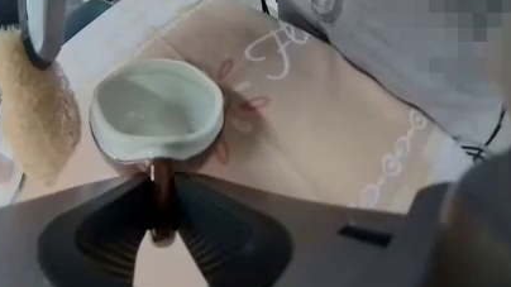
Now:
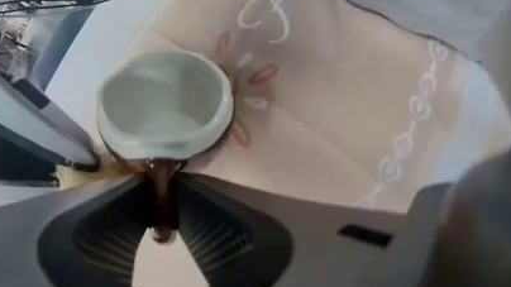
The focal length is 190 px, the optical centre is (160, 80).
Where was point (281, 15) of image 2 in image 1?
[284, 57]
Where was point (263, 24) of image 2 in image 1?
[266, 61]
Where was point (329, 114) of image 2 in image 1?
[307, 151]
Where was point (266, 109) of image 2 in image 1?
[250, 134]
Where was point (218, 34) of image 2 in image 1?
[223, 59]
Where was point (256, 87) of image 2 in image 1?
[245, 113]
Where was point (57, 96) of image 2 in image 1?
hidden
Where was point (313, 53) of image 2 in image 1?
[304, 95]
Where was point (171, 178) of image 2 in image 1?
on the gripper
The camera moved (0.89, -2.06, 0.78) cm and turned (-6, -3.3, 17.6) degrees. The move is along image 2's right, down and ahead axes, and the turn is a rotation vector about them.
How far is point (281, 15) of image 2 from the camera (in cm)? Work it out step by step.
Same point in image 1: (284, 57)
Lens distortion: too large to triangulate
Estimated depth ~ 16.3 cm
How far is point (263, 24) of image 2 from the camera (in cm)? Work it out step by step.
Same point in image 1: (266, 61)
Lens distortion: too large to triangulate
Estimated depth ~ 17.3 cm
